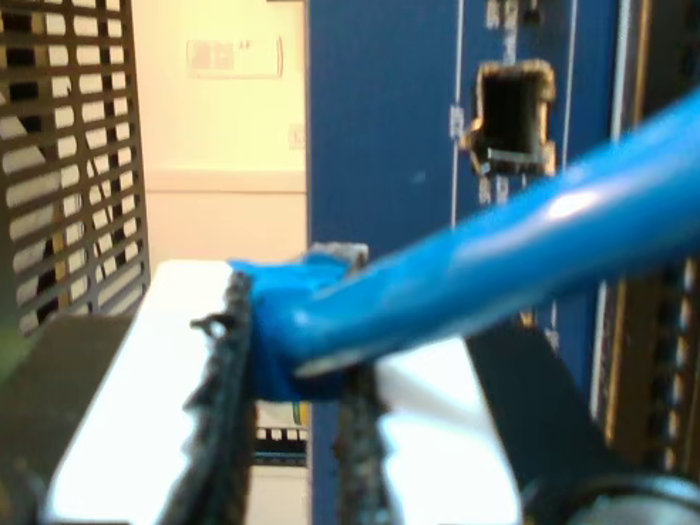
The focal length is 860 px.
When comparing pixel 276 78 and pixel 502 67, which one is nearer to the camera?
pixel 502 67

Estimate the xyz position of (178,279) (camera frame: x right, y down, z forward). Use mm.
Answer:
(-21, 2, 105)

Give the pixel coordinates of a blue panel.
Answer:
(390, 120)

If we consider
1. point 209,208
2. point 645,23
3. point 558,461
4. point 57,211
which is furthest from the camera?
point 209,208

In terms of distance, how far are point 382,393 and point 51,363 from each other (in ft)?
0.108

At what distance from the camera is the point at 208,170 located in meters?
2.579

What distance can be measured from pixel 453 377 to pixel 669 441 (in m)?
0.057

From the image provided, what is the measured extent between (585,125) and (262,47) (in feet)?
8.527

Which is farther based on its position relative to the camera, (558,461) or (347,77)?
(347,77)

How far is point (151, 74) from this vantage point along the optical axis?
251.0cm

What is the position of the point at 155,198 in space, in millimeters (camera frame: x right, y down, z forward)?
(-568, -188, 2528)

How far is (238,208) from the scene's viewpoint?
2.619 metres

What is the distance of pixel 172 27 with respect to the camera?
8.287ft

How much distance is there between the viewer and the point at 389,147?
5.26 inches

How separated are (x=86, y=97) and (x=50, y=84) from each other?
4.7 centimetres

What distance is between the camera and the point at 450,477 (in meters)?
0.070

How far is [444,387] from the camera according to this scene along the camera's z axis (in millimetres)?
83

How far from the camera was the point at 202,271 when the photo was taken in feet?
0.352
